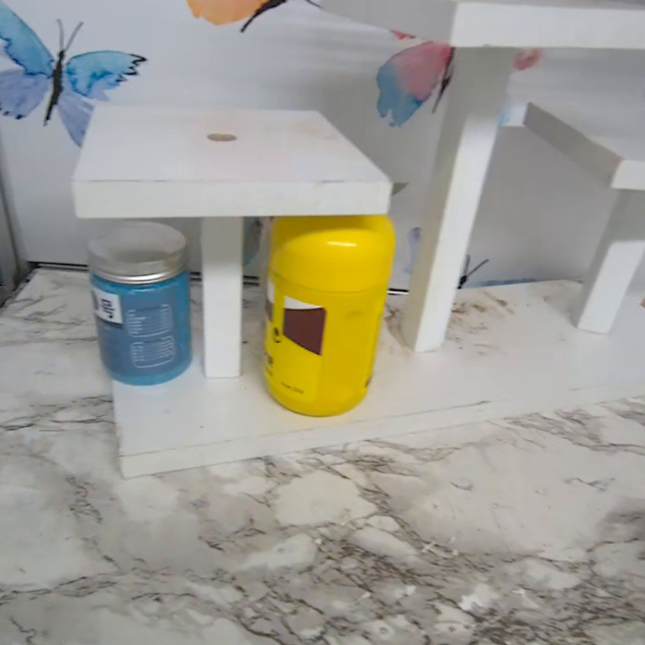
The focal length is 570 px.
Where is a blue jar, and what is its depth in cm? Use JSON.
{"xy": [137, 256], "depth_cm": 33.8}
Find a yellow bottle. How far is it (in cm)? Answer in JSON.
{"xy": [328, 252], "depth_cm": 29.7}
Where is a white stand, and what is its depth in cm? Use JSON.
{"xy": [490, 21], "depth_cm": 24.8}
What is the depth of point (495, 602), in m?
0.285
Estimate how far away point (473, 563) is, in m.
0.302
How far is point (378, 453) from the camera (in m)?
0.361
